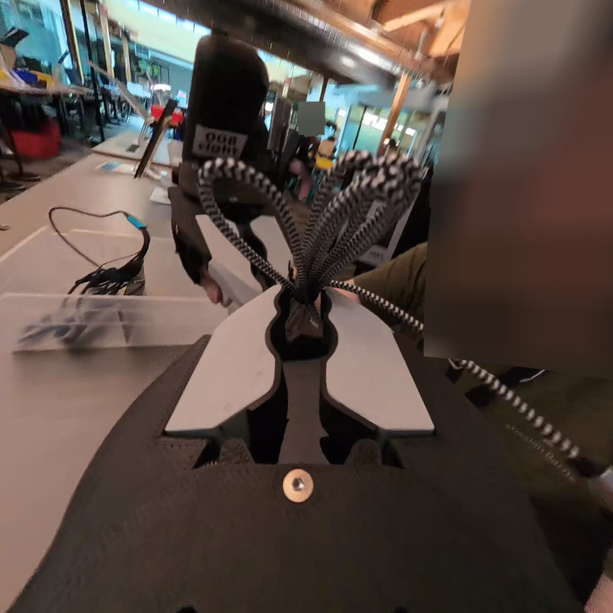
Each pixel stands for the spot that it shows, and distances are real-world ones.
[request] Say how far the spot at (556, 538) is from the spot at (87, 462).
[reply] I get 48.8 centimeters.
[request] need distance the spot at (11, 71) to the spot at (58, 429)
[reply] About 483.9 centimeters apart.
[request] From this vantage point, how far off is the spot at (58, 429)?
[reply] 28.7 centimeters.
